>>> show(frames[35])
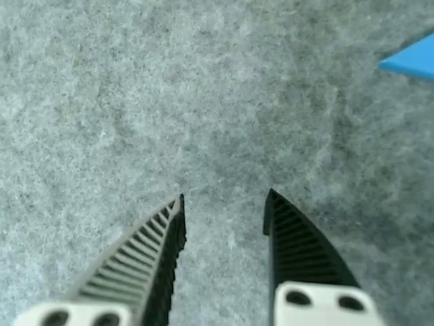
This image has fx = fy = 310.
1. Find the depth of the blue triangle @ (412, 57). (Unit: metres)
0.112
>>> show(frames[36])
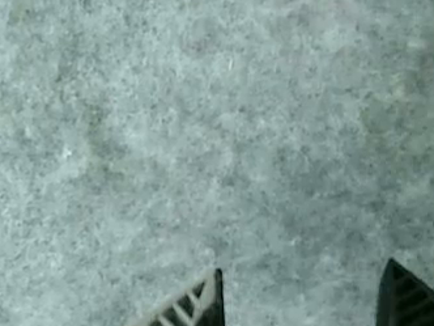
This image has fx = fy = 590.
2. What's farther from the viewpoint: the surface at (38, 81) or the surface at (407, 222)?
surface at (38, 81)
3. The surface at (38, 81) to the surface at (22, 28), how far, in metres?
0.016
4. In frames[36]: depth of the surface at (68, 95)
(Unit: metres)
0.166
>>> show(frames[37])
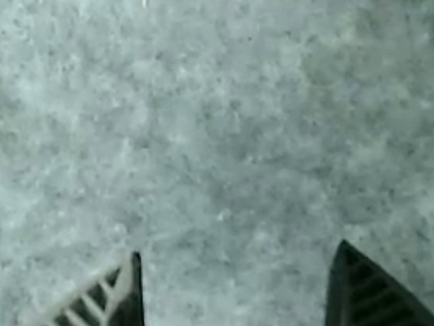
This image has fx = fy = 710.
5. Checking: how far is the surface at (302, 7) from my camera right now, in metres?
0.136
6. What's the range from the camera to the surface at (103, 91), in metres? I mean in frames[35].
0.158
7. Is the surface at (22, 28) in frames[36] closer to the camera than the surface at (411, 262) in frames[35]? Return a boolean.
false
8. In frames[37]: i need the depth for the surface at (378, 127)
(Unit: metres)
0.132
